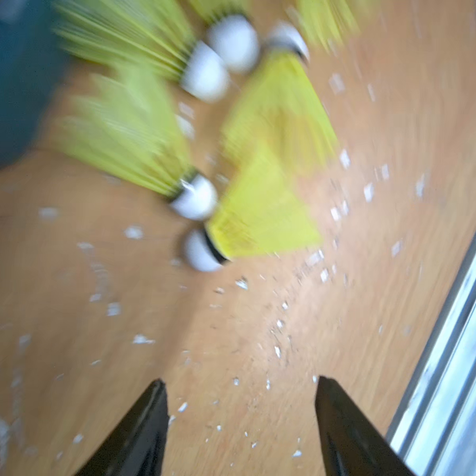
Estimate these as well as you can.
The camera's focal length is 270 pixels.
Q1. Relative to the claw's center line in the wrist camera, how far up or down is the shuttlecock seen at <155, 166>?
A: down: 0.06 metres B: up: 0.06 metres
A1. B

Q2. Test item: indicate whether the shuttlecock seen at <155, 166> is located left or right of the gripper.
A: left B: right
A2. A

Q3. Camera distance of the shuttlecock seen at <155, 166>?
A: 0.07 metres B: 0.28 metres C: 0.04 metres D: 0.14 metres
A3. D

